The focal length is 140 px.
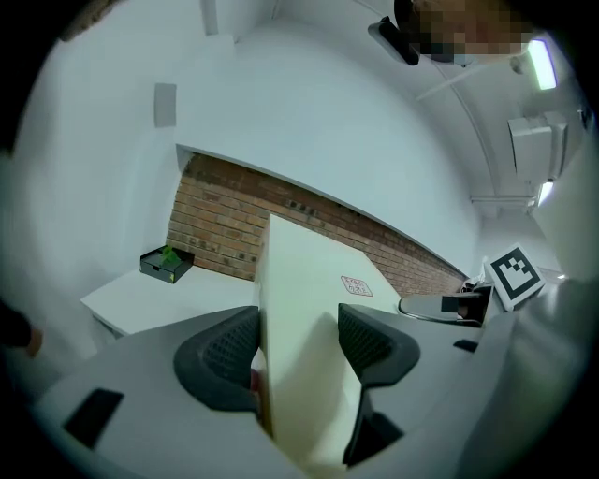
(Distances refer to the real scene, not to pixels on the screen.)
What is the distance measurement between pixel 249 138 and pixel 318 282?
2.756ft

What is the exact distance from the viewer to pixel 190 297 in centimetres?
53.5

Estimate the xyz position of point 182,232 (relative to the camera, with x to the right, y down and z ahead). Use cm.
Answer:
(-75.2, -3.7, 76.5)

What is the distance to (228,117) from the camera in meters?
0.600

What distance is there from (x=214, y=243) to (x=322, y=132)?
3.218 feet

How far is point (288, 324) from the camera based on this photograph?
8.9 cm

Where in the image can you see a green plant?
(167,258)

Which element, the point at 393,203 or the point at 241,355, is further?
the point at 393,203

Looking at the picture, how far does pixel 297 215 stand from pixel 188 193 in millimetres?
730

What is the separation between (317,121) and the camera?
2.413 ft

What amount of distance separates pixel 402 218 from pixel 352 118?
88.3cm

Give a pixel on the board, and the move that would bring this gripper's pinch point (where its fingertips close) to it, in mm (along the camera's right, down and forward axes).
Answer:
(309, 309), offset (0, 2, -7)

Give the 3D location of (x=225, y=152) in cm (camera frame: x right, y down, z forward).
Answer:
(-39.5, -46.0, 63.5)

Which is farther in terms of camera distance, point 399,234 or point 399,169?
point 399,234

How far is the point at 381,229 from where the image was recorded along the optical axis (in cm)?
117.8

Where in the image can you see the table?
(159,299)

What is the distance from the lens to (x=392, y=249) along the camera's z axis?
1.262 meters

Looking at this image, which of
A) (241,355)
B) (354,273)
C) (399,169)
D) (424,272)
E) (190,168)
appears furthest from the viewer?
(424,272)

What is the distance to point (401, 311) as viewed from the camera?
128 mm

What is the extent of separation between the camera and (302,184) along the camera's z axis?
799 millimetres
